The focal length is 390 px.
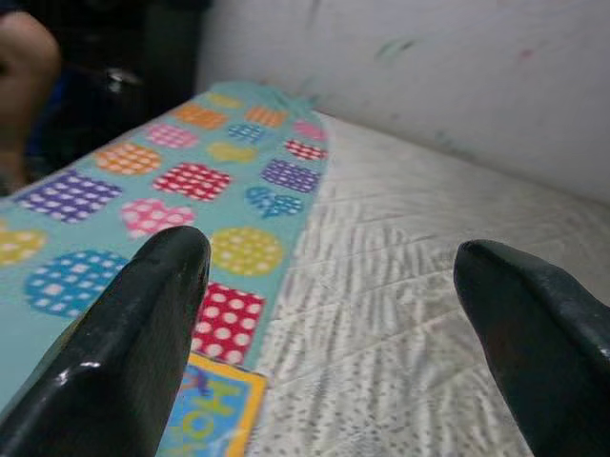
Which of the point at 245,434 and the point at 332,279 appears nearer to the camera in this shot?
the point at 245,434

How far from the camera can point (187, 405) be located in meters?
0.426

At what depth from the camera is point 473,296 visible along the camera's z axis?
94 millimetres

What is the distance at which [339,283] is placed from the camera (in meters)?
0.675

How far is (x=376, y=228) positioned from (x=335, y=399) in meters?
0.448

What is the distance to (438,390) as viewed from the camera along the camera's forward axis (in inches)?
21.22

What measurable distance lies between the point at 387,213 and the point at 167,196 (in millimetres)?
498

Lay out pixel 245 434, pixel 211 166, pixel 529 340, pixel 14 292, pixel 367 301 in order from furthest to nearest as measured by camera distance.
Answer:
pixel 211 166, pixel 367 301, pixel 14 292, pixel 245 434, pixel 529 340

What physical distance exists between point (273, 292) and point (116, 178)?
1.320 ft

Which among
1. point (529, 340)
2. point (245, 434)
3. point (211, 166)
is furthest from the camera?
point (211, 166)

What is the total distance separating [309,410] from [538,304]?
0.449 meters

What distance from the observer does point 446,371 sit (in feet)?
1.878

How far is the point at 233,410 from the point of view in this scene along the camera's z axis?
1.426 ft

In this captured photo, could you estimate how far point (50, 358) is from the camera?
5.7cm

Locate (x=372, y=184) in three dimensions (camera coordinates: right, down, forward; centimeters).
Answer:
(17.4, -12.4, 105.1)

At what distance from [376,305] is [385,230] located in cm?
25.4

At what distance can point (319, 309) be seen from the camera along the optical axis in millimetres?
611

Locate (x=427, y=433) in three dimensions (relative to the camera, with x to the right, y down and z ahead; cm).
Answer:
(14.8, 25.3, 48.1)

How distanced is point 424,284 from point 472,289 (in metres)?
0.673

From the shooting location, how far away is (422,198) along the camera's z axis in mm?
1059

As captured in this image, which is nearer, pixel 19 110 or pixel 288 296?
pixel 288 296

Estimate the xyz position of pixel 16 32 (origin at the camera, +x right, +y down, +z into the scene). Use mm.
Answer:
(-655, -445, 869)

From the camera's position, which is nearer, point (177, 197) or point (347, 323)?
point (347, 323)
